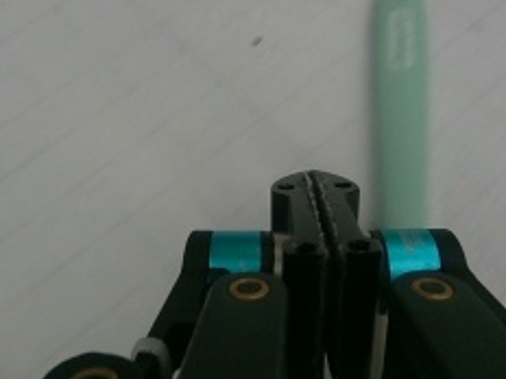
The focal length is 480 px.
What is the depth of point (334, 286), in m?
0.075
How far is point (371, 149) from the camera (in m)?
0.129
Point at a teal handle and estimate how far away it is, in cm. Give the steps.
Position in the image: (402, 46)
Opposite edges: (376, 100), (429, 99)
Span in the image = √((429 - 376)² + (100 - 99)²) = 53 px
Real span ≈ 1.5 cm
Distance from the camera = focal length × real span / span in the image = 480 × 1.5 / 53 = 13.6 cm
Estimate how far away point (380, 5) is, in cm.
15.5
